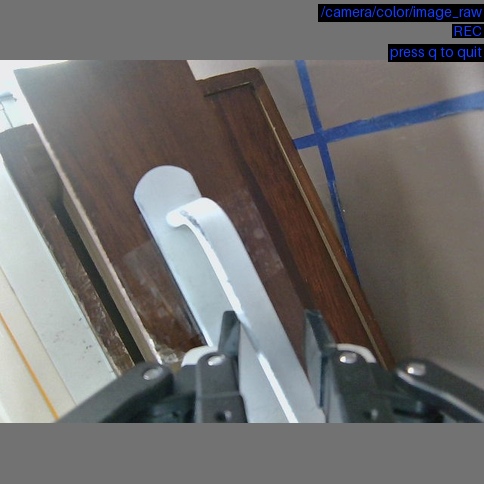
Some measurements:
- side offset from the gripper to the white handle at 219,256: 0.022 metres to the left
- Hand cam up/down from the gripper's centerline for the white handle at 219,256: Up
